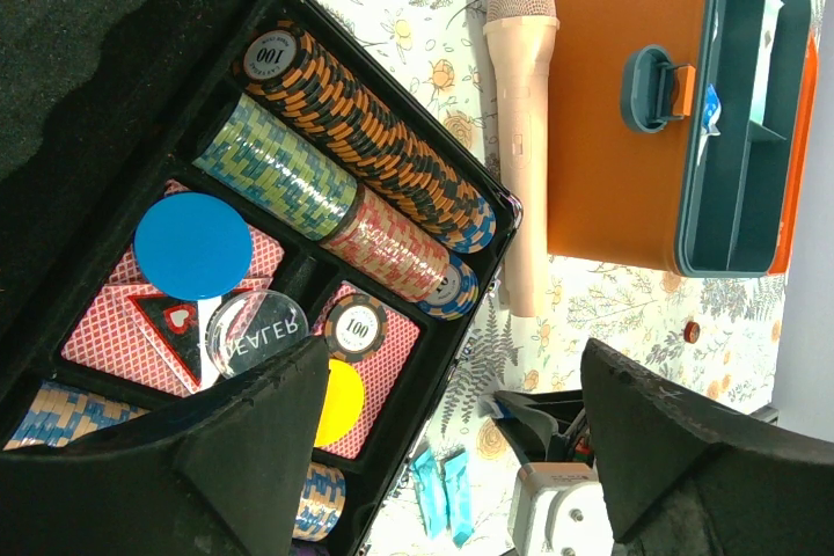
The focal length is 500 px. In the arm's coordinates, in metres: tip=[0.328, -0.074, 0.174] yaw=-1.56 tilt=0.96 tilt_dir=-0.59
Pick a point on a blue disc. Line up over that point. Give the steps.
Blue disc: at (194, 249)
Where the gripper would land: (280, 291)
Gap right in the picture ≈ -0.040 m
Gap up in the picture ≈ 0.023 m
Picture right, in the arm's axes = (cos(yaw), sin(yaw)) = (cos(-1.56), sin(-1.56)) = (0.011, -1.000)
Picture up, in the arm's axes = (-sin(yaw), cos(yaw)) = (1.000, 0.011)
Move = gap right × picture right + gap up × picture up = -0.040 × (0.011, -1.000) + 0.023 × (1.000, 0.011) = (0.023, 0.040) m
New position = tip + move = (0.328, -0.074) + (0.023, 0.040) = (0.351, -0.034) m
Length of the move = √(0.023² + 0.040²) = 0.046 m
Lined up already (within 0.02 m)? 0.046 ≥ 0.02, so no
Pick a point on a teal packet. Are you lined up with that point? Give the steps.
Teal packet: at (456, 474)
Where the gripper would land: (280, 291)
Gap right in the picture ≈ 0.137 m
Gap up in the picture ≈ -0.157 m
Picture right, in the arm's axes = (cos(yaw), sin(yaw)) = (cos(-1.56), sin(-1.56)) = (0.011, -1.000)
Picture up, in the arm's axes = (-sin(yaw), cos(yaw)) = (1.000, 0.011)
Move = gap right × picture right + gap up × picture up = 0.137 × (0.011, -1.000) + (-0.157) × (1.000, 0.011) = (-0.155, -0.139) m
New position = tip + move = (0.328, -0.074) + (-0.155, -0.139) = (0.173, -0.213) m
Length of the move = √((-0.155)² + (-0.139)²) = 0.208 m
Lined up (within 0.02 m)? 0.208 ≥ 0.02, so no
